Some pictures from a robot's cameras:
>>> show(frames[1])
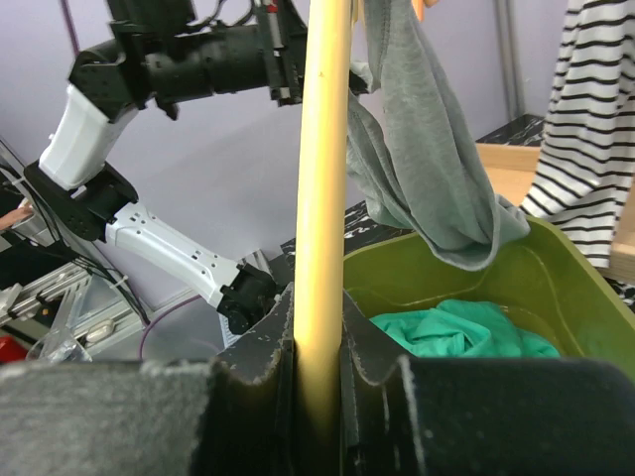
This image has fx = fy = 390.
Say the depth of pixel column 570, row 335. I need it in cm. 41.5 centimeters
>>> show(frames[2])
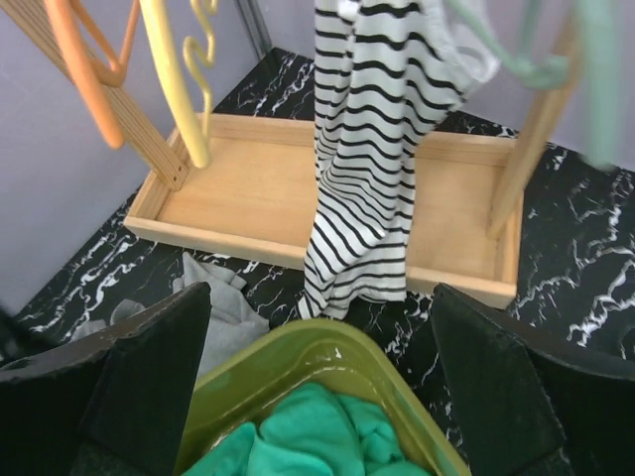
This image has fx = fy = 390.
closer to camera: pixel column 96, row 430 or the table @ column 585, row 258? pixel column 96, row 430
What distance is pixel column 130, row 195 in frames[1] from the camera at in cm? 57.3 centimeters
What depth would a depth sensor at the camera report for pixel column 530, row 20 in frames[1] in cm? 82.3 centimeters
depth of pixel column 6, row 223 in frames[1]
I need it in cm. 66.0 centimeters
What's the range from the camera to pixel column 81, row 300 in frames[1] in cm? 109.7 centimeters
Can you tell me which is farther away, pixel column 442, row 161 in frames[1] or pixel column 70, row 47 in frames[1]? pixel column 70, row 47 in frames[1]
